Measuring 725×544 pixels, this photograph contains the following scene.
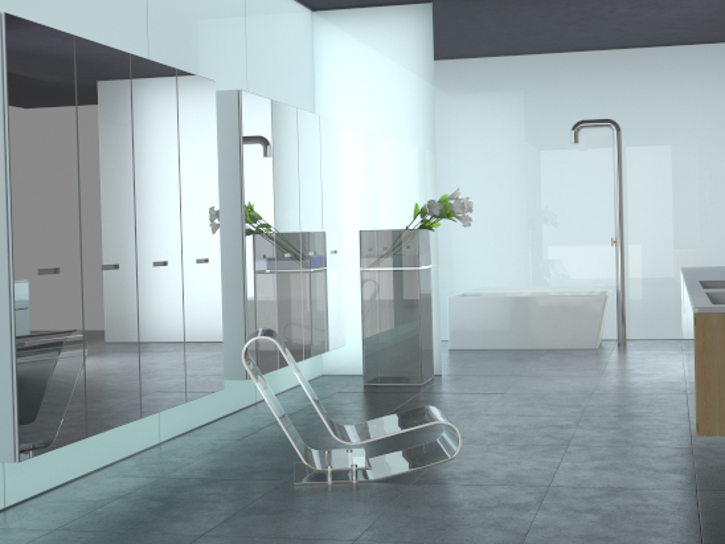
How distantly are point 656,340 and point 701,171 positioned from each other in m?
2.24

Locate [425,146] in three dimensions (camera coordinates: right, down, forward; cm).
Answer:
(64, -127, 1185)

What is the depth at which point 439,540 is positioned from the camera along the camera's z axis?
548 centimetres

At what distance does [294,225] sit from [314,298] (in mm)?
838

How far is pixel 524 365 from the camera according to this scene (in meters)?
12.6

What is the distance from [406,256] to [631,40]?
521cm

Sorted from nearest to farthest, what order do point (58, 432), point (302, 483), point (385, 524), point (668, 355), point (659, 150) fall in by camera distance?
point (385, 524) < point (58, 432) < point (302, 483) < point (668, 355) < point (659, 150)

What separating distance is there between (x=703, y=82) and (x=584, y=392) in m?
6.13

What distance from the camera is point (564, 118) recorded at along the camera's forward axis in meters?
15.3

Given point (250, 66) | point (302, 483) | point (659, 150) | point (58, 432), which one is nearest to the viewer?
point (58, 432)

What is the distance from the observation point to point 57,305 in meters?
6.22

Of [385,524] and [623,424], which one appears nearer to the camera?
[385,524]

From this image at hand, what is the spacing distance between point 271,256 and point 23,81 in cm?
383

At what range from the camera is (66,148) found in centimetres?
634

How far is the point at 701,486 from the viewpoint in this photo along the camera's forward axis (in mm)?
6446

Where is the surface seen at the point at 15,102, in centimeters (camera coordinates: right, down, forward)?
(-172, -84, 585)

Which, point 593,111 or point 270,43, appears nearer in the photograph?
point 270,43

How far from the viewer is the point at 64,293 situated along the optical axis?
6294mm

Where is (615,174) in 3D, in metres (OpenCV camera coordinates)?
(3.13, -1.21, 14.39)

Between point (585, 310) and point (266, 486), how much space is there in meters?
8.04

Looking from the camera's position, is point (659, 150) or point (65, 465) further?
point (659, 150)

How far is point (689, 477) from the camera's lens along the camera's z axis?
669 cm

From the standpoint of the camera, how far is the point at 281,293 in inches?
384
